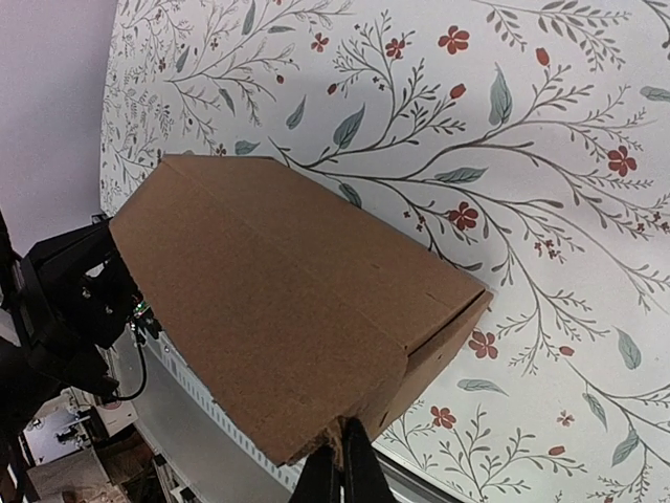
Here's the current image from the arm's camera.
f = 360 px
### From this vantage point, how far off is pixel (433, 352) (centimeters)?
12.1cm

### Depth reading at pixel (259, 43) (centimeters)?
24.4cm

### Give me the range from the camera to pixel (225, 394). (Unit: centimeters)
8.7cm

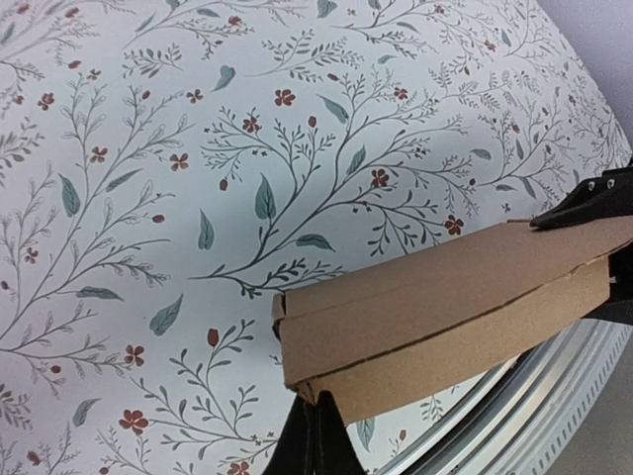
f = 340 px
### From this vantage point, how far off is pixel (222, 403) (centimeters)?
19.3cm

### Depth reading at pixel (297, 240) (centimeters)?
22.6cm

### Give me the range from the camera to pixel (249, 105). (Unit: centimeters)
23.7cm

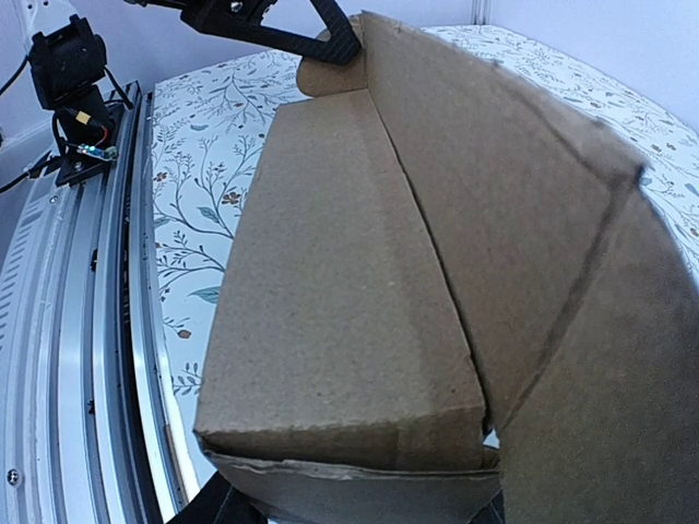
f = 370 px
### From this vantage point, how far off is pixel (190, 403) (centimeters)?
17.0cm

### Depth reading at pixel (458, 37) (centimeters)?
58.0cm

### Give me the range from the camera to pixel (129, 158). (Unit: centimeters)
35.1cm

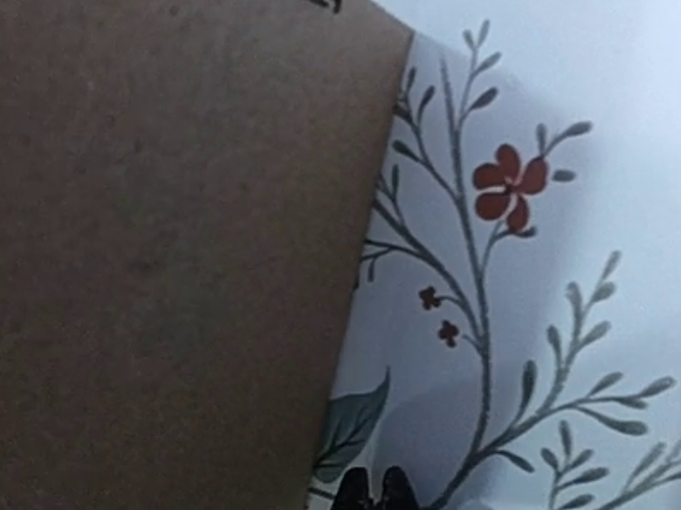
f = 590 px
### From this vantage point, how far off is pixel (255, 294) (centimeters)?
8.1cm

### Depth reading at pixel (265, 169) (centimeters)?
7.5cm

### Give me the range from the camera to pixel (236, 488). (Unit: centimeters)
9.2cm

